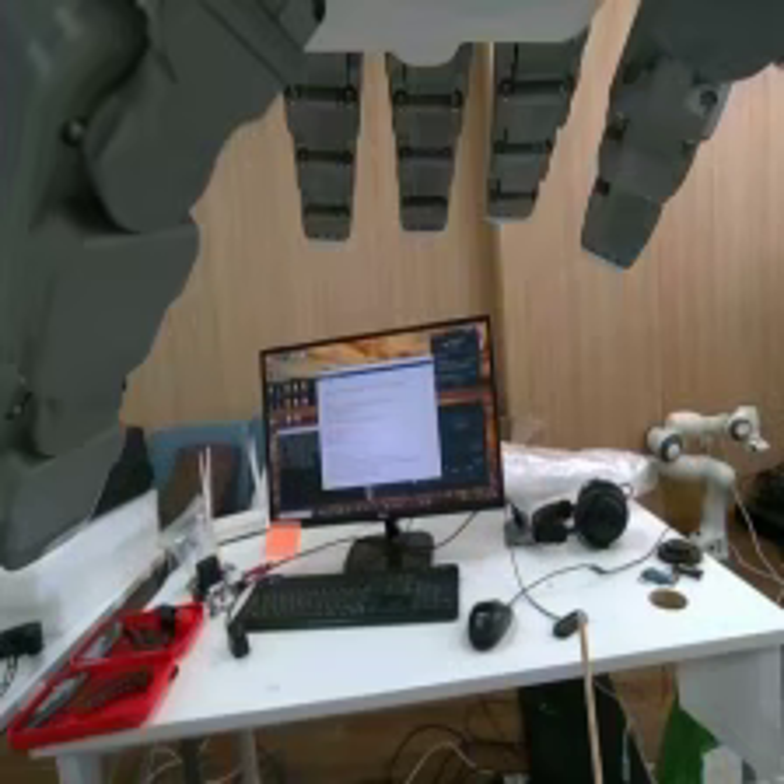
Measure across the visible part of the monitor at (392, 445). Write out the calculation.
Physical size ≈ 52.2 cm
Edges: (266, 455), (500, 437)
Apparent size = sqrt((500 - 266)^2 + (455 - 437)^2) = 235 px
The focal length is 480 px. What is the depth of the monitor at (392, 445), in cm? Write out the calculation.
Distance = focal length * physical size / apparent size = 480 * 52.2 / 235 = 106.6 cm
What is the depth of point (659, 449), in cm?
236.4
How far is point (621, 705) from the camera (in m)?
1.010
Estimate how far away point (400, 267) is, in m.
2.590
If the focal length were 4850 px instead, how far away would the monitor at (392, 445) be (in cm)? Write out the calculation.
Distance = focal length * physical size / apparent size = 4850 * 52.2 / 235 = 1077.3 cm
